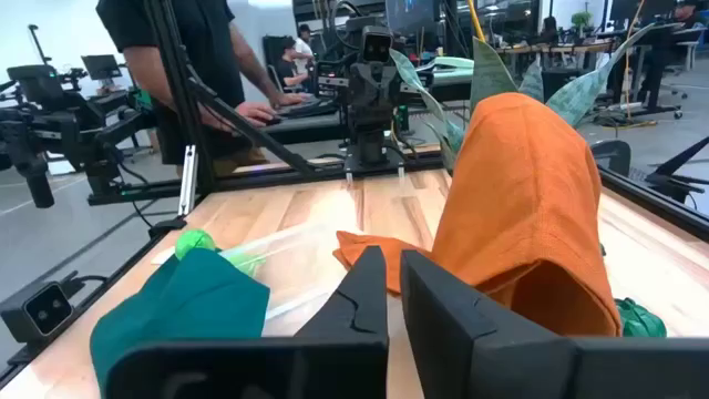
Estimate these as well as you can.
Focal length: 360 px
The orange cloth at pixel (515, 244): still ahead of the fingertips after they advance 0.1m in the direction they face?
Nope
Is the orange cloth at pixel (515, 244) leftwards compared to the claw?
Nope
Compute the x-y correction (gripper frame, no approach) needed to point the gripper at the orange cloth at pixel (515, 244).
0.065m right; 0.021m down
